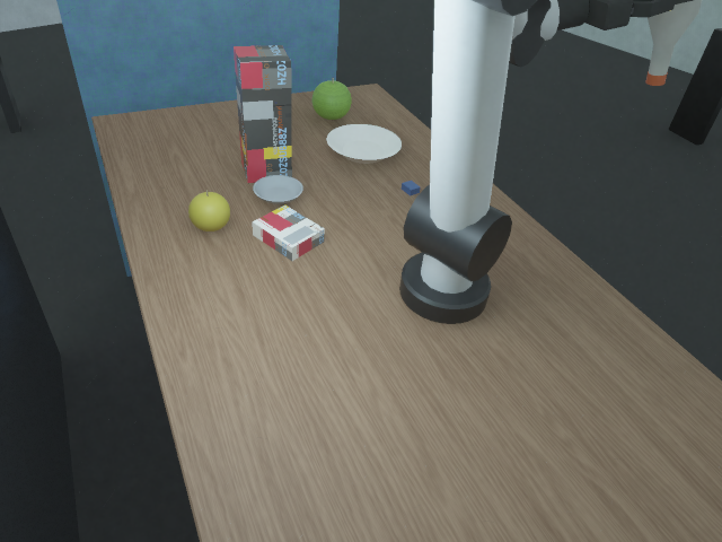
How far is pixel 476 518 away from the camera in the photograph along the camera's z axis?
21.63 inches

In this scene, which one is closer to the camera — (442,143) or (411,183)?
(442,143)

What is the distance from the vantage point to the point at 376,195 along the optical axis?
0.978m

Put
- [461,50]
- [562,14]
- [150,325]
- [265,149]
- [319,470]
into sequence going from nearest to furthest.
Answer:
[461,50] < [319,470] < [150,325] < [562,14] < [265,149]

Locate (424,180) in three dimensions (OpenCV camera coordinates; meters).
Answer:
(0.117, -0.166, 1.030)

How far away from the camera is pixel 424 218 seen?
0.697 metres

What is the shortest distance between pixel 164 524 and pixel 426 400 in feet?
2.562

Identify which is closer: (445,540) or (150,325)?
(445,540)

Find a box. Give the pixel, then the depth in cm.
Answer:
(288, 233), 83.3 cm

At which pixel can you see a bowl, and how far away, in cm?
[278, 189], 96.3 cm

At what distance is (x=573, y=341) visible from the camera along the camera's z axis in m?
0.744

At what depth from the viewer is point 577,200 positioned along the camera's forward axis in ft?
7.326

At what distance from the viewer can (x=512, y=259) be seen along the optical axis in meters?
0.870

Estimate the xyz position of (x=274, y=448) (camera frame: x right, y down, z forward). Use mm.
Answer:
(-91, 186, 591)

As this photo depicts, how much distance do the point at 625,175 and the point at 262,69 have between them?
6.640 ft

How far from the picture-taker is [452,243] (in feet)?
2.221

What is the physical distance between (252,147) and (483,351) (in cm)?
50.6

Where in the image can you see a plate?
(363, 142)

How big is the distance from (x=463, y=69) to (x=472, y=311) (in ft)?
1.084

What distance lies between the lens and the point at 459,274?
2.337 ft
